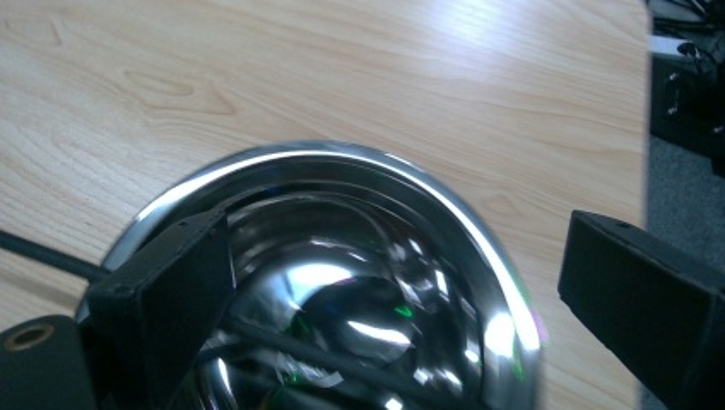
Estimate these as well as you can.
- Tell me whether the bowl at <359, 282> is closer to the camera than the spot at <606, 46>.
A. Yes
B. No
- A. Yes
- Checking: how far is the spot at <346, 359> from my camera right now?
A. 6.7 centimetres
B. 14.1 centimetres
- B. 14.1 centimetres
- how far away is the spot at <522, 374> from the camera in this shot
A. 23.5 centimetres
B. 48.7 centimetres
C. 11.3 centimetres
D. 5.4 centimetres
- C. 11.3 centimetres
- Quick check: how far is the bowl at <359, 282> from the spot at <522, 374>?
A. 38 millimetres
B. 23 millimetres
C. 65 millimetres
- C. 65 millimetres
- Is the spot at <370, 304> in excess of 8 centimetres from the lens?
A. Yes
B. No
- A. Yes
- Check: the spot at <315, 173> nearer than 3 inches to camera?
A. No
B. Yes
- A. No
